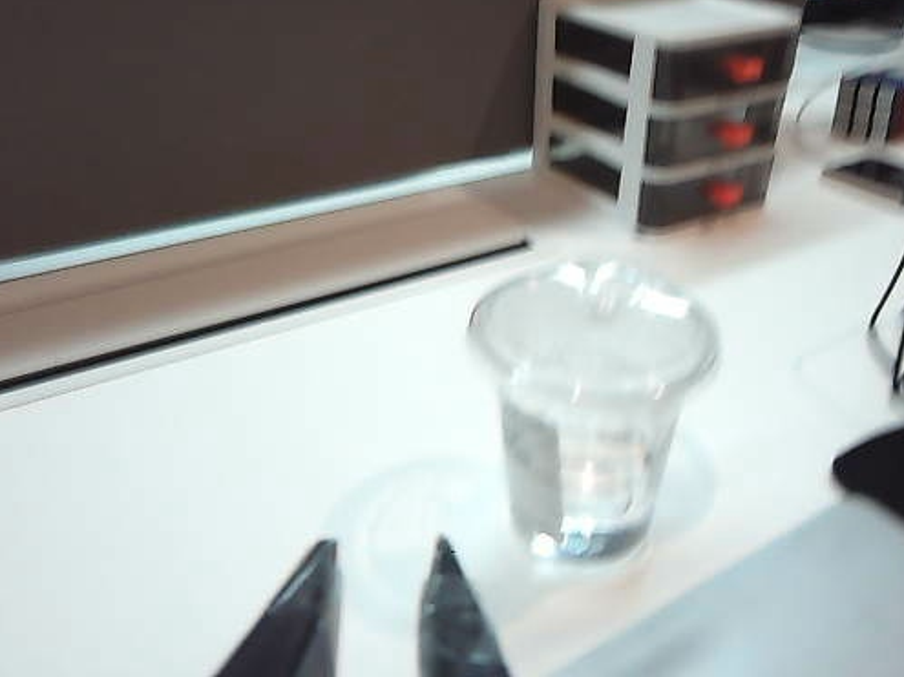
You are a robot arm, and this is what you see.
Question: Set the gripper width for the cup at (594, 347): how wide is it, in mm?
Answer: 74 mm, roughly.

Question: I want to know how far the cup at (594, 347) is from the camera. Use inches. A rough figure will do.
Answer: Its depth is about 12 in.

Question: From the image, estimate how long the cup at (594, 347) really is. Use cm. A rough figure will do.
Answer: It's about 12 cm long.

